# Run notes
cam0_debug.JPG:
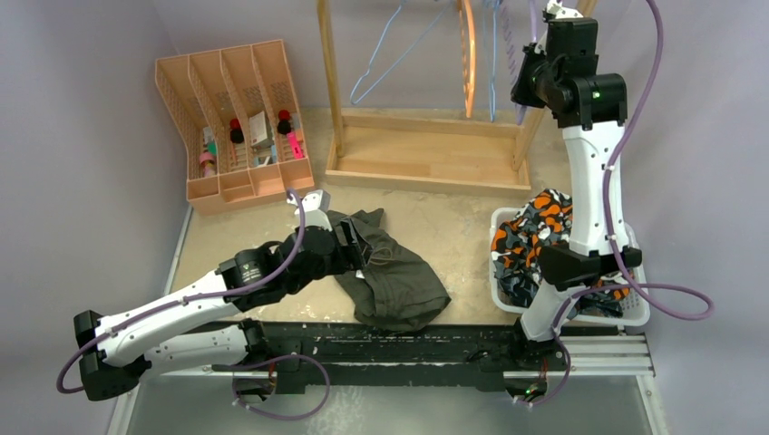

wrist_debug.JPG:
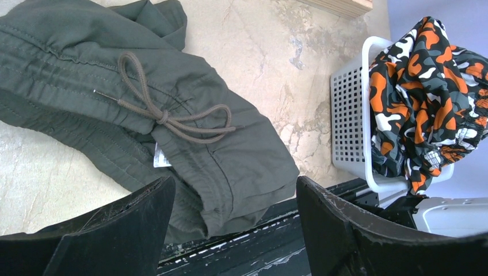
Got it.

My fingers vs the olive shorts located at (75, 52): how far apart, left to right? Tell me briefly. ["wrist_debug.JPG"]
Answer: It's 0.142 meters left.
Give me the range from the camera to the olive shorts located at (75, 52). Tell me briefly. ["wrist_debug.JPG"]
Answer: The depth is 0.213 meters.
